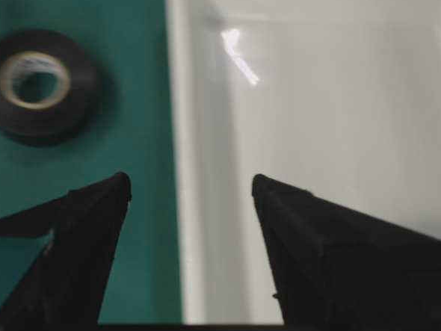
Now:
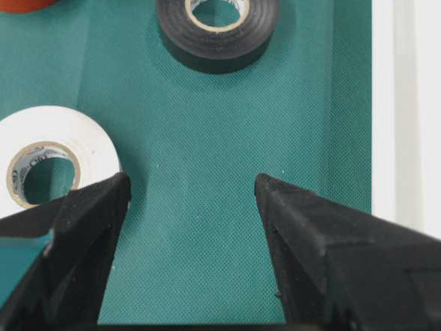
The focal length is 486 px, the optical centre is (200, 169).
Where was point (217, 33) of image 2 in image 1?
[37, 110]
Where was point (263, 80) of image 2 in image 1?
[91, 148]
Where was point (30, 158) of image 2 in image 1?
out of view
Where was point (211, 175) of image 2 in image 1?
hidden
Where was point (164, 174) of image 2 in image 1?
out of view
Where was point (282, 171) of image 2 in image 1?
hidden
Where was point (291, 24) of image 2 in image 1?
[117, 91]
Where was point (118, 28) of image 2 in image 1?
out of view
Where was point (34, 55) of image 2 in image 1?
out of view
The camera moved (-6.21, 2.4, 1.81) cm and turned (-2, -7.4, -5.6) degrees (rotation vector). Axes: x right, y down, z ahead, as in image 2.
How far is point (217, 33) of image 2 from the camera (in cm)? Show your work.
Match in image 1: (37, 110)
Lens distortion: small
Without the rotation = (37, 110) rotated by (2, 7.4, 5.6) degrees = (111, 83)
Shift in x = 111 - 217 = -106 px
Pixels from centre = 111 - 200 = -89 px
Depth = (focal length * move right - pixels from centre * move ahead) / shift = (486 * (-6.21) - (-89) * 1.81) / (-106) = (-3018.06 - (-161.09)) / (-106) = -2856.97 / (-106) = 27.0 cm
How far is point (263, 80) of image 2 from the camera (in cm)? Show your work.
Match in image 1: (91, 148)
Lens distortion: small
Without the rotation = (91, 148) rotated by (2, 7.4, 5.6) degrees = (158, 124)
Shift in x = 158 - 263 = -105 px
Pixels from centre = 158 - 200 = -42 px
Depth = (focal length * move right - pixels from centre * move ahead) / shift = (486 * (-6.21) - (-42) * 1.81) / (-105) = (-3018.06 - (-76.02)) / (-105) = -2942.04 / (-105) = 28.0 cm
